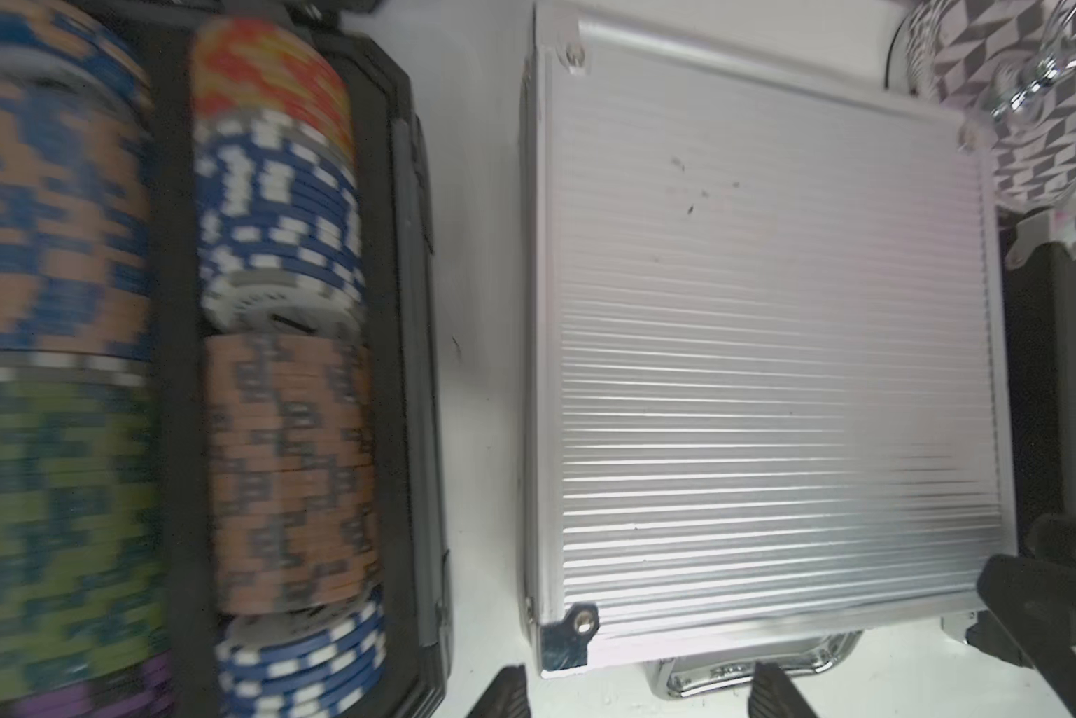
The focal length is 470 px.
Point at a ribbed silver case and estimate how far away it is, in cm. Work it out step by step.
Position in the image: (773, 484)
Opposite edges: (769, 60), (770, 643)
Size in pixels = sqrt((770 - 769)**2 + (643 - 60)**2) = 583 px
Actual size ~ 20.1 cm
Depth = focal length * actual size / size in pixels = 470 * 20.1 / 583 = 16.2 cm
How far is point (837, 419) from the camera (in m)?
0.18
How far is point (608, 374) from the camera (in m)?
0.16
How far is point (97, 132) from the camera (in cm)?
12.2
